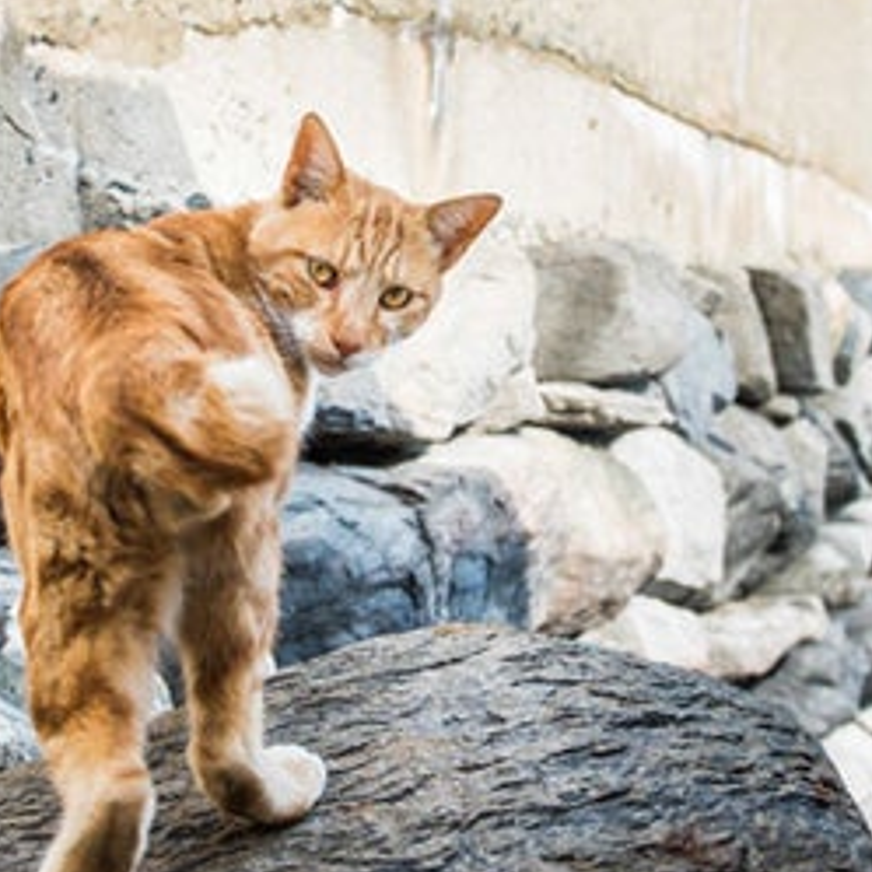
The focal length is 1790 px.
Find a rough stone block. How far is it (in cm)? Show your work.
Pixel: (562, 520)
Edge pixels: (457, 439), (639, 586)
Apparent span = sqrt((639 - 457)^2 + (586 - 439)^2) = 234 px
Real span: about 40.0 cm
Distance = focal length * real span / apparent span = 1790 * 40.0 / 234 = 306.0 cm
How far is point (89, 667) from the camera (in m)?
1.500
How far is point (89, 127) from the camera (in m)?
2.354
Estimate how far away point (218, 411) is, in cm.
136.1
